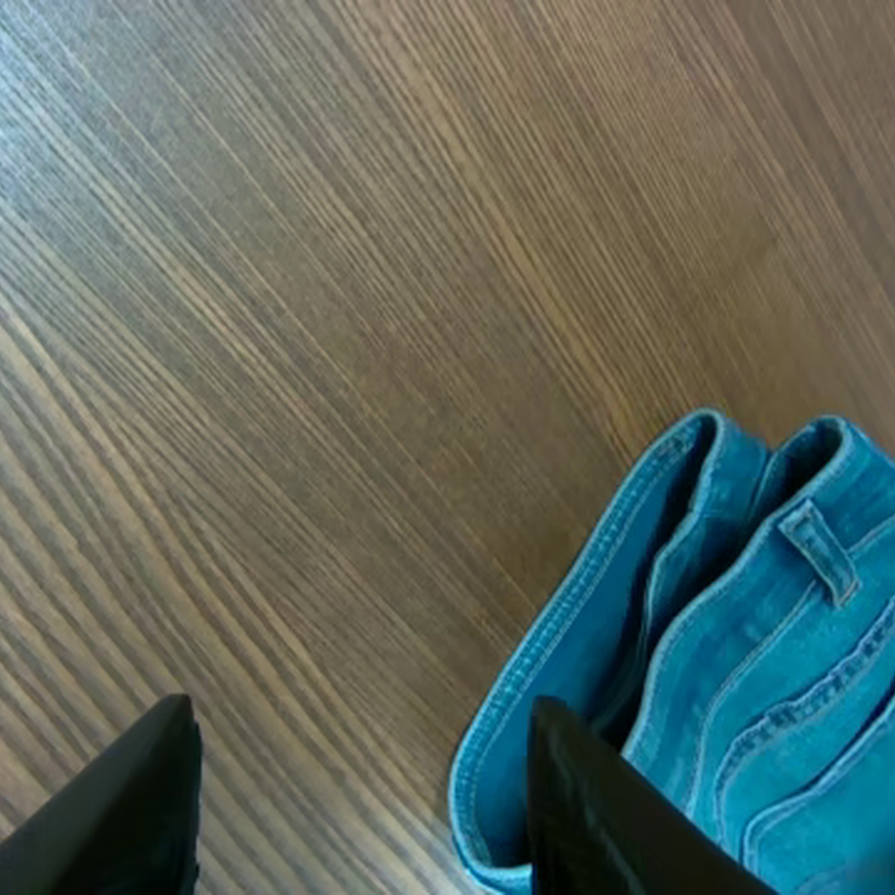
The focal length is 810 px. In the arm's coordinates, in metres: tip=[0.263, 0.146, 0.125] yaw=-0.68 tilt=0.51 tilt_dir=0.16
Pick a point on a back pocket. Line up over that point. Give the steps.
Back pocket: at (846, 836)
Where the gripper would land: (191, 531)
Gap right in the picture ~ 0.214 m
Gap up in the picture ~ -0.112 m
Picture right, in the arm's axes = (cos(yaw), sin(yaw)) = (cos(-0.68), sin(-0.68)) = (0.778, -0.629)
Picture up, in the arm's axes = (-sin(yaw), cos(yaw)) = (0.629, 0.778)
Move = gap right * picture right + gap up * picture up = 0.214 * (0.778, -0.629) + (-0.112) * (0.629, 0.778) = (0.096, -0.222) m
Goal = tip + move = (0.263, 0.146) + (0.096, -0.222) = (0.359, -0.076) m
Distance to move = sqrt(0.096**2 + (-0.222)**2) = 0.242 m
Lined up to begin with (within 0.02 m)? 0.242 >= 0.02, so no
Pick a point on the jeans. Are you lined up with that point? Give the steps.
Jeans: at (779, 637)
Where the gripper would land: (191, 531)
Gap right in the picture ~ 0.179 m
Gap up in the picture ~ -0.038 m
Picture right, in the arm's axes = (cos(yaw), sin(yaw)) = (cos(-0.68), sin(-0.68)) = (0.778, -0.629)
Picture up, in the arm's axes = (-sin(yaw), cos(yaw)) = (0.629, 0.778)
Move = gap right * picture right + gap up * picture up = 0.179 * (0.778, -0.629) + (-0.038) * (0.629, 0.778) = (0.115, -0.142) m
Goal = tip + move = (0.263, 0.146) + (0.115, -0.142) = (0.378, 0.004) m
Distance to move = sqrt(0.115**2 + (-0.142)**2) = 0.183 m
Lined up (within 0.02 m)? 0.183 >= 0.02, so no
